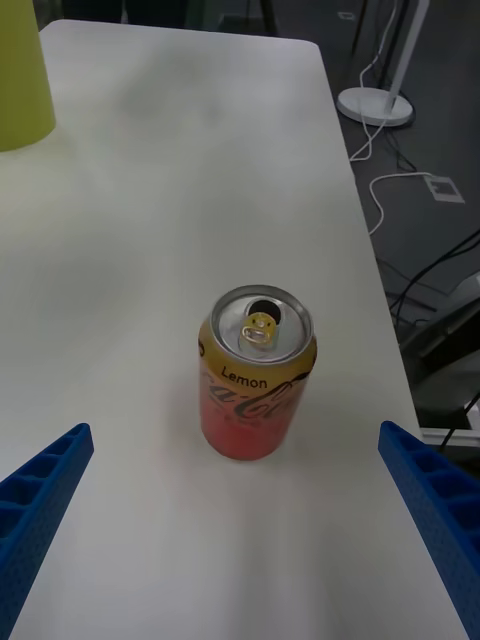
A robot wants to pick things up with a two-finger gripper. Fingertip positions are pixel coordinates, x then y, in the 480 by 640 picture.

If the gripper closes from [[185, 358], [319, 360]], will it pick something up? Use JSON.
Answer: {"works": true}

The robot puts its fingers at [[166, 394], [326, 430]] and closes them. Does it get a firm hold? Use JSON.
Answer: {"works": false, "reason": "slips"}

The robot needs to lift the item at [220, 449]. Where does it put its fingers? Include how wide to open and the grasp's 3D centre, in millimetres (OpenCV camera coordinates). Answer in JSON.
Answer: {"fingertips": [[180, 348], [328, 374]], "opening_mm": 87, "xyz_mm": [9, 22, 228]}

